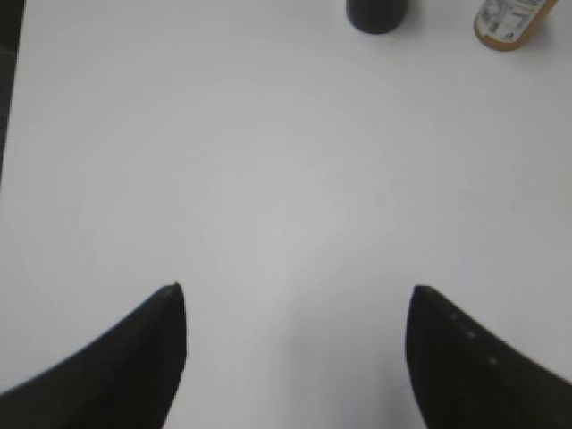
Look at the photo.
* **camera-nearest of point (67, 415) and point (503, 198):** point (67, 415)
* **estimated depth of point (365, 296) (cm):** 38.5
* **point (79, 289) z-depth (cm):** 41.6
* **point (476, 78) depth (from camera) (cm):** 42.7
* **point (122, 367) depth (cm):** 8.0
